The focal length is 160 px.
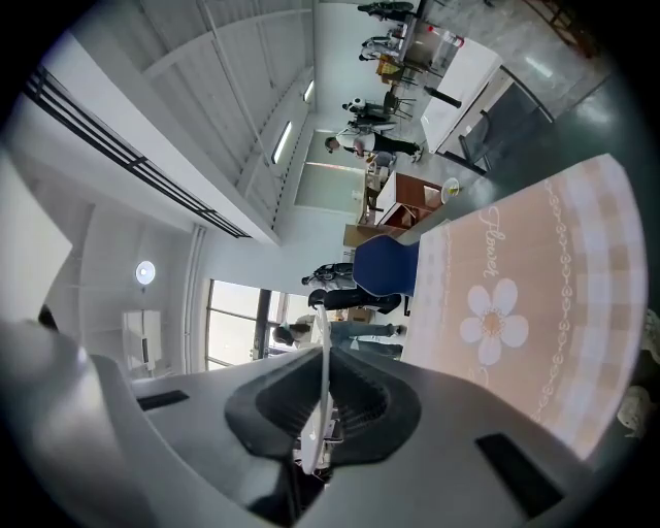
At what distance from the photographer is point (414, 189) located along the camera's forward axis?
138.4 cm

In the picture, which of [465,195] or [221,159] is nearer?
[465,195]

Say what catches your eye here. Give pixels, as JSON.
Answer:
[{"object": "plate", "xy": [325, 397]}]

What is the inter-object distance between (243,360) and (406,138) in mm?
6778

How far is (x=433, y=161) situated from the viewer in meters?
1.628

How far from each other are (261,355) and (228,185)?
3938mm

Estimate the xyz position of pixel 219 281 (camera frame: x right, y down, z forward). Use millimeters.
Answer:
(-2954, 334, 3652)

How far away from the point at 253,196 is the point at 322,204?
1908mm

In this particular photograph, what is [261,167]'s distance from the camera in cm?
256.6

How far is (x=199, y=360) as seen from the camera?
330.4 centimetres

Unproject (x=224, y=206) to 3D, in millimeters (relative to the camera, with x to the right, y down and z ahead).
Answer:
(-1423, -836, 1790)

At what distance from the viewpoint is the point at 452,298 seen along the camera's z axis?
1.157ft

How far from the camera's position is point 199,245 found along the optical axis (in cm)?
347.6

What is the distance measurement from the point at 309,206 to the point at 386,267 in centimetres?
345.1

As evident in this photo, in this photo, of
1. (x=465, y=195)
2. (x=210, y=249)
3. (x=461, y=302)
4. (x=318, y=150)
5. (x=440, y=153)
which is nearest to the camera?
(x=461, y=302)

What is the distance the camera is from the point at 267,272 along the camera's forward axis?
3.747 metres

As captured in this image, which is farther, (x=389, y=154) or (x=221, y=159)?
(x=389, y=154)

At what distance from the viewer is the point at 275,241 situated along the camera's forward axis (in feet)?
11.520
